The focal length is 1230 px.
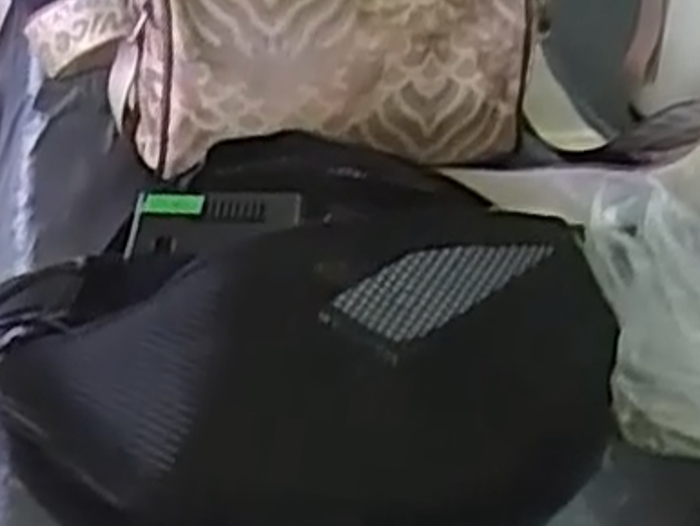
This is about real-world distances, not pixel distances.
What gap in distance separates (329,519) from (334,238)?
0.378 feet

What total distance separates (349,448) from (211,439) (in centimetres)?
5.6

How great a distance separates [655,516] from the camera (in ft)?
1.647

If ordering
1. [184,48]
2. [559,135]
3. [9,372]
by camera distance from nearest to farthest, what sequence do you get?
[9,372] → [184,48] → [559,135]

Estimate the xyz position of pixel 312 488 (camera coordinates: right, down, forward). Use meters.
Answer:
(-0.015, 0.090, 0.493)

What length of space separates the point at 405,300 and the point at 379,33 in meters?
0.200

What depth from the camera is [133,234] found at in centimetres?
55.6

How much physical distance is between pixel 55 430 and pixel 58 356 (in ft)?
0.137

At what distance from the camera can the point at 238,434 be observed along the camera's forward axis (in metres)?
0.495

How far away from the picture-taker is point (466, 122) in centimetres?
71.0

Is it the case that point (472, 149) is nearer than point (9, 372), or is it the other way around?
point (9, 372)

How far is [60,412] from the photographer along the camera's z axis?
50.0 cm

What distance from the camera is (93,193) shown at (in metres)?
0.704

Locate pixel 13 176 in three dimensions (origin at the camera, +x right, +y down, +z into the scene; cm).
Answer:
(-20.3, -5.2, 73.4)

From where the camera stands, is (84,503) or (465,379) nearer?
(84,503)

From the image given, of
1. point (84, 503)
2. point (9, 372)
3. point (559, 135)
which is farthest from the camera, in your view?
point (559, 135)

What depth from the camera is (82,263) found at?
545mm

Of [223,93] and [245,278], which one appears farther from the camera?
[223,93]

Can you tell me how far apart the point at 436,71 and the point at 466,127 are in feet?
0.131

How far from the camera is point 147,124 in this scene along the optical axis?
27.53 inches

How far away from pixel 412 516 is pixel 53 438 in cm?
14.7

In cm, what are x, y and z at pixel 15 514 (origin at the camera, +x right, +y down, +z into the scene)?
(-13.0, 9.8, 47.6)

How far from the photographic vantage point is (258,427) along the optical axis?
0.498m
